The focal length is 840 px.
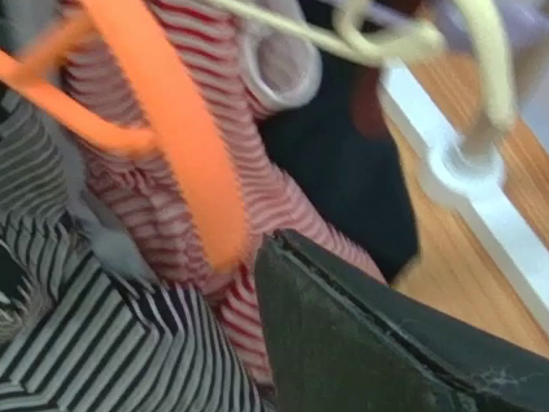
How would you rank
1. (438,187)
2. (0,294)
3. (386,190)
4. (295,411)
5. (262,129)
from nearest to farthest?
(295,411)
(0,294)
(262,129)
(386,190)
(438,187)

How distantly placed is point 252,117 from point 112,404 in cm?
18.8

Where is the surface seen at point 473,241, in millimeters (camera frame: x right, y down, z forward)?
(141, 25, 692)

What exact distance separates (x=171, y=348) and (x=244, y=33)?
7.86 inches

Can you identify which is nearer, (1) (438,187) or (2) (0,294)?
(2) (0,294)

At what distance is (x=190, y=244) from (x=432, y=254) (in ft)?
0.806

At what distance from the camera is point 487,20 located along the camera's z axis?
0.235 meters

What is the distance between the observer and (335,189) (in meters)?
0.454

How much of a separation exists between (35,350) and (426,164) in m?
0.383

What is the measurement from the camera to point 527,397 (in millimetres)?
81

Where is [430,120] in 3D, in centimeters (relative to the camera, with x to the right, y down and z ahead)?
(11.8, -7.0, 72.1)

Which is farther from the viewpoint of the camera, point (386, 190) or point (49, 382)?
point (386, 190)

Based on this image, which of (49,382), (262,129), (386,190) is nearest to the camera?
(262,129)

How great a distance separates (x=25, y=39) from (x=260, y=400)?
29.3cm

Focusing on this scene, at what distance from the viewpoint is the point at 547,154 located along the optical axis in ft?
2.468

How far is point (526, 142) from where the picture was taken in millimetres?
754

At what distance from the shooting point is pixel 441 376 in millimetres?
88

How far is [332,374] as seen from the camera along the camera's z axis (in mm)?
117

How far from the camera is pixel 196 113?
0.578ft

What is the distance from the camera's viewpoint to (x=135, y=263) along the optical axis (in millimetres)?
455

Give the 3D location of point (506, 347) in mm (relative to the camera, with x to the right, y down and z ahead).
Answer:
(24, 15, 102)

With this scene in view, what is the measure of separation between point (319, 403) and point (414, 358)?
1.24 inches
